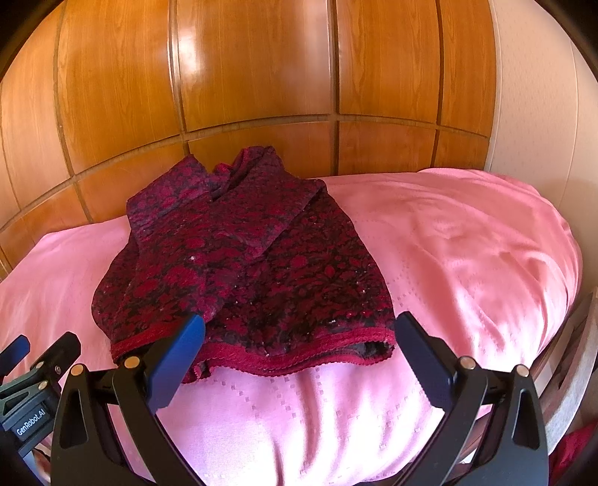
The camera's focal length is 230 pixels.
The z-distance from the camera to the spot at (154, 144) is 47.3 cm.
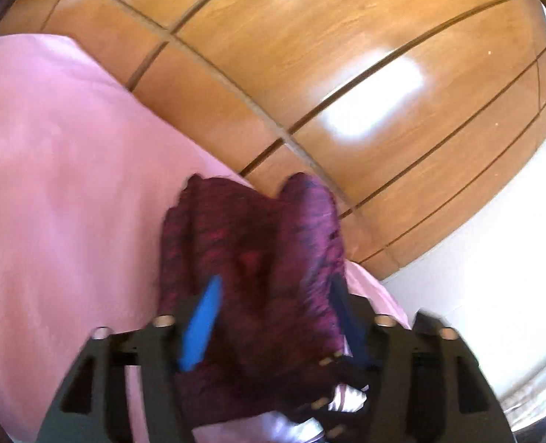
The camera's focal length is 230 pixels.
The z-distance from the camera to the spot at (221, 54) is 37.9 cm.
